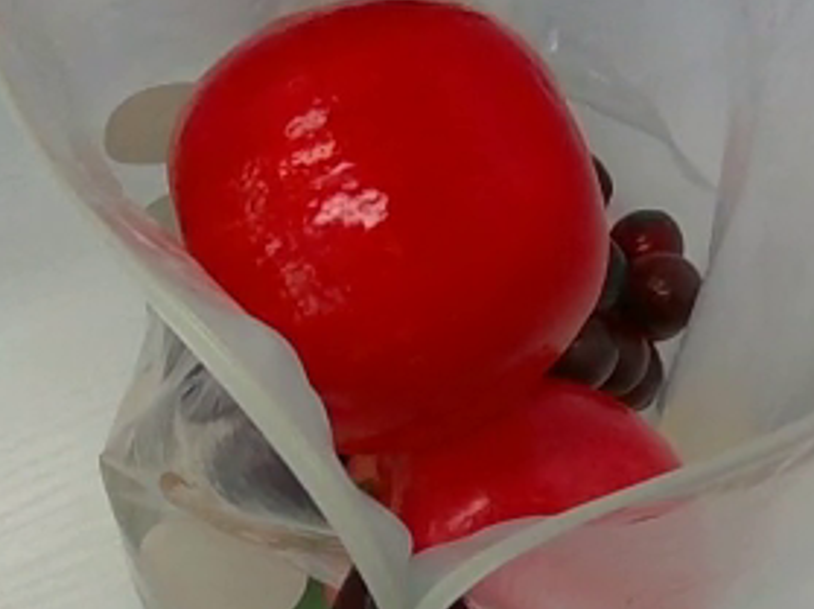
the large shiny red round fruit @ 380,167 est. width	0.062 m
